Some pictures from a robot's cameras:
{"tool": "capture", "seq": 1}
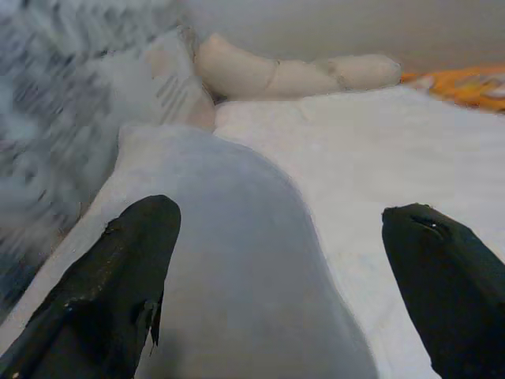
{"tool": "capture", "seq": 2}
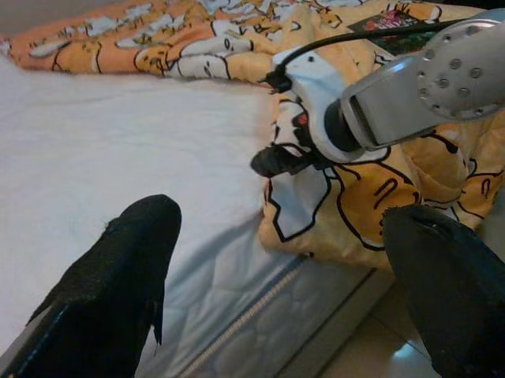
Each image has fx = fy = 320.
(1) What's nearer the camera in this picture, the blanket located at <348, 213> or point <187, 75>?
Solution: the blanket located at <348, 213>
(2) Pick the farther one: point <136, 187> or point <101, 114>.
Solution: point <101, 114>
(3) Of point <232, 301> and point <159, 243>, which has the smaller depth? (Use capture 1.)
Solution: point <159, 243>
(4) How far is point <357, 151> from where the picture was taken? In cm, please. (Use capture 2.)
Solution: 27.0 cm
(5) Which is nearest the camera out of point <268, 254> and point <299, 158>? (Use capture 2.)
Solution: point <299, 158>
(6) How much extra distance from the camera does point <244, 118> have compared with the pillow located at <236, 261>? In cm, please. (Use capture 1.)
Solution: 71.5 cm
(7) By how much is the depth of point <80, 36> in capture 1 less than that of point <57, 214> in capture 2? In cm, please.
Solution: 7.1 cm
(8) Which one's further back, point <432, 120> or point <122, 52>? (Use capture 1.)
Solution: point <432, 120>
